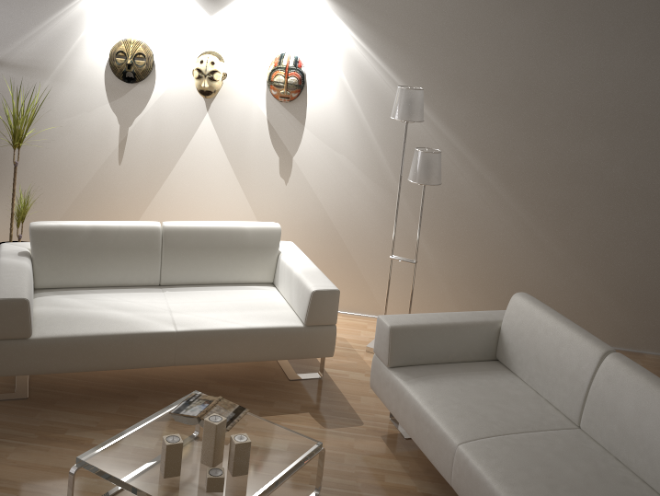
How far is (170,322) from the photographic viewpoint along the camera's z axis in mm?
4351

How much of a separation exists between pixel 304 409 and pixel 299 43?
2.34m

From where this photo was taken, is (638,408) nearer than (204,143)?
Yes

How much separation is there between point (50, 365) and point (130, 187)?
1.86 m

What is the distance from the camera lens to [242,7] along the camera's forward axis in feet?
17.3

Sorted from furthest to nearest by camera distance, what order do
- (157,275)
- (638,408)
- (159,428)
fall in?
(157,275)
(159,428)
(638,408)

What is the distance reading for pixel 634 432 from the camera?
3415 millimetres

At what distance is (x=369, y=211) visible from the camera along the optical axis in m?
5.59

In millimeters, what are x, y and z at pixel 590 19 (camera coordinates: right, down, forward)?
(1712, -1473, 5092)

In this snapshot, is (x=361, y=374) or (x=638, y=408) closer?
(x=638, y=408)

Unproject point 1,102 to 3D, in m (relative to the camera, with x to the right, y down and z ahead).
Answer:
(-2.32, -1.01, 5.61)

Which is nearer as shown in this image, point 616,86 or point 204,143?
point 616,86

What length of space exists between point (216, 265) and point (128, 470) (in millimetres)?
1733

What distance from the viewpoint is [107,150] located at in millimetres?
5635

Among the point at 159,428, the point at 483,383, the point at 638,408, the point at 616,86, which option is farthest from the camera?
the point at 616,86

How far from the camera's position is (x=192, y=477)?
3344 mm

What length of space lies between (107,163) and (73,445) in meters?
2.31

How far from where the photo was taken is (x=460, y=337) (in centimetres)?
424

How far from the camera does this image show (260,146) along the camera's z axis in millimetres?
5531

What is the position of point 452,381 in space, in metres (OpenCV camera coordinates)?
(0.58, 0.62, 4.02)

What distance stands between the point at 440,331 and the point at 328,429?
0.75 m

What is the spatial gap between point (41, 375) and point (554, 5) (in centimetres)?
380

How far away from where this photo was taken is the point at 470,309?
5.72 metres
